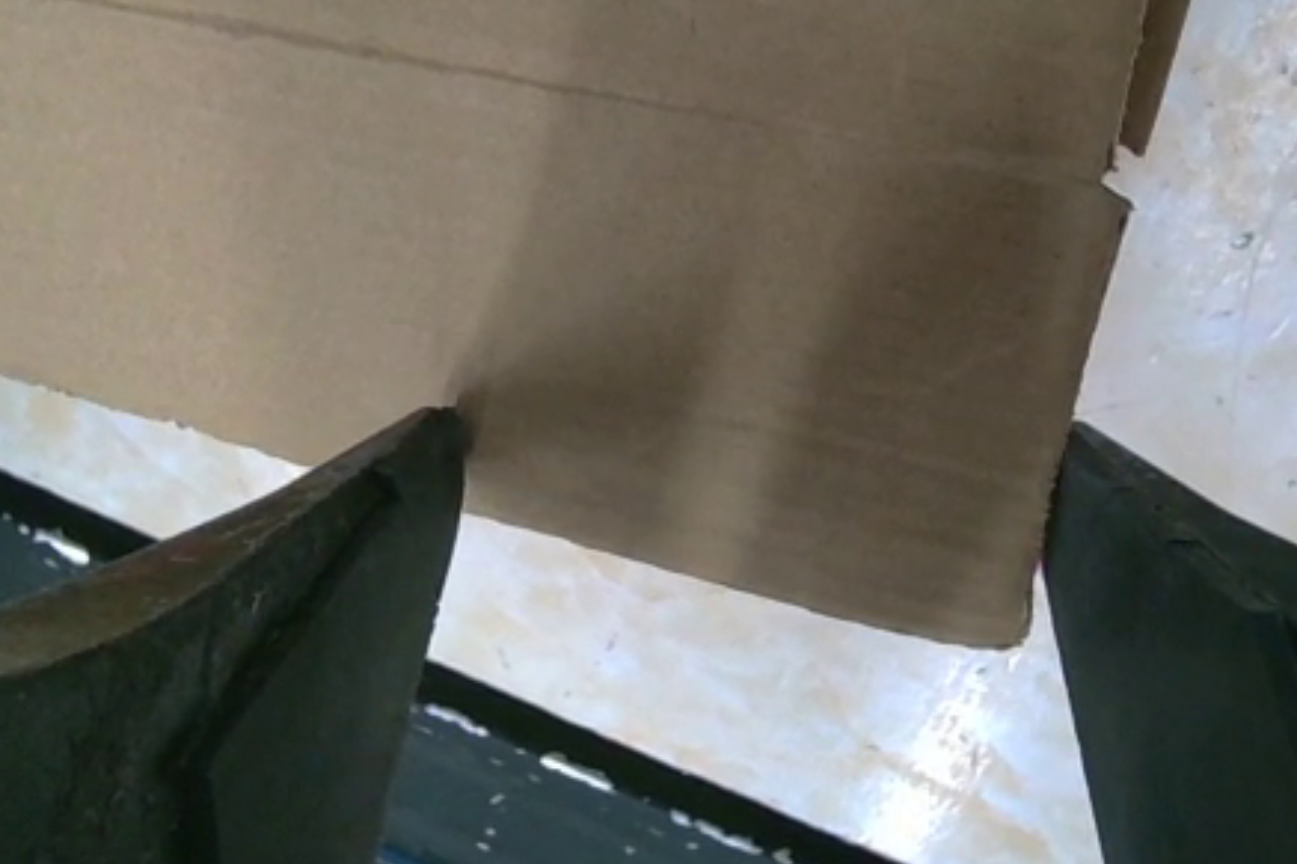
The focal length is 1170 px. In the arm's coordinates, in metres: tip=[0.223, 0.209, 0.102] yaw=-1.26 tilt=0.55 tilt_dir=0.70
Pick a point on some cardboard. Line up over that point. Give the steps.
Cardboard: at (568, 1)
Spot straight below the gripper: (733, 443)
Error right in the picture ≈ -0.019 m
Error up in the picture ≈ 0.055 m
Picture right, in the arm's axes = (cos(yaw), sin(yaw)) = (cos(-1.26), sin(-1.26)) = (0.306, -0.952)
Picture up, in the arm's axes = (-sin(yaw), cos(yaw)) = (0.952, 0.306)
Move = error right × picture right + error up × picture up = -0.019 × (0.306, -0.952) + 0.055 × (0.952, 0.306) = (0.047, 0.035) m
New position = tip + move = (0.223, 0.209) + (0.047, 0.035) = (0.270, 0.244) m
Length of the move = √(0.047² + 0.035²) = 0.059 m
Lined up before the move (within 0.02 m)? 0.059 ≥ 0.02, so no
